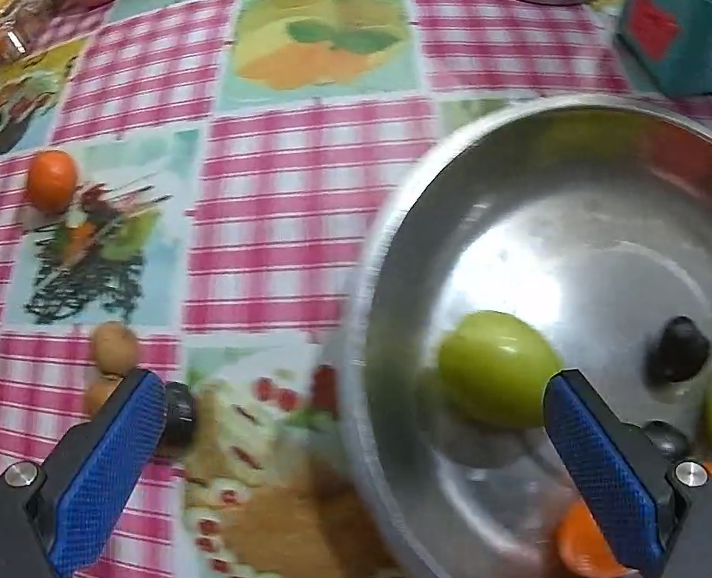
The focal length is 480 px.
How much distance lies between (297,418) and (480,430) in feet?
0.24

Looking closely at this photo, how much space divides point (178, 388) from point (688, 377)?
211 millimetres

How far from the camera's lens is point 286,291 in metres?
0.21

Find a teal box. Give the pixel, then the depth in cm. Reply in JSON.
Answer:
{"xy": [697, 26], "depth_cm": 17.5}

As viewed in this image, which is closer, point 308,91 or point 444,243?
point 444,243

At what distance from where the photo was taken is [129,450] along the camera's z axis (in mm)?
93

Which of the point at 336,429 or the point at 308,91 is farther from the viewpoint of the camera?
the point at 308,91

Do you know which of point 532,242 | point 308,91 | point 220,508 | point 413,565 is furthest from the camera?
point 308,91

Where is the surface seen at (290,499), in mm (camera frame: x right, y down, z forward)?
(-26, 86, 179)

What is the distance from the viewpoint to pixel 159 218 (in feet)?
0.76

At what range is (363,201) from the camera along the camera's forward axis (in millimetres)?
222

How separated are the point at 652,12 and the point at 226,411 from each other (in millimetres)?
308

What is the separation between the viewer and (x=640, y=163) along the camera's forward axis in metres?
0.20

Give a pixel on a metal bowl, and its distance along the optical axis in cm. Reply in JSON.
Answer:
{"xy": [604, 189], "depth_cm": 20.7}

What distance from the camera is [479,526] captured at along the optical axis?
0.540 ft

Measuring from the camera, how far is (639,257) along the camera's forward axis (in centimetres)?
19.7

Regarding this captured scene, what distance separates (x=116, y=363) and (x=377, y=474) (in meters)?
0.12

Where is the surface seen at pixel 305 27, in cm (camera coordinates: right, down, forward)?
(-3.2, -16.5, 26.9)

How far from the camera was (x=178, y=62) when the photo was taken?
0.890 feet
